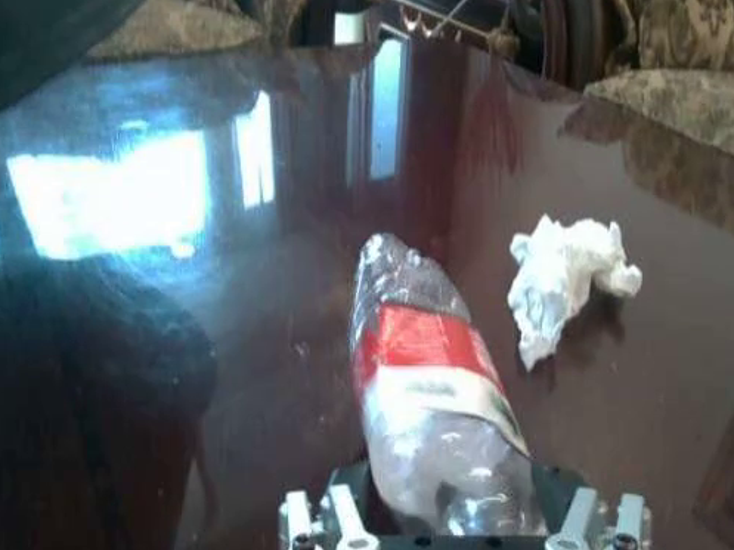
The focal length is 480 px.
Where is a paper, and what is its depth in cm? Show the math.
Location: (563, 260)
Endpoints: (511, 310), (619, 233)
Size in the image = sqrt((619 - 511)**2 + (310 - 233)**2) = 133 px
Real size ~ 8.6 cm
Depth = focal length * real size / size in the image = 480 * 8.6 / 133 = 31.0 cm
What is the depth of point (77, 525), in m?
0.187
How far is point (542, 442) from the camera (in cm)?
24.8
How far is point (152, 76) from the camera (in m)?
0.587
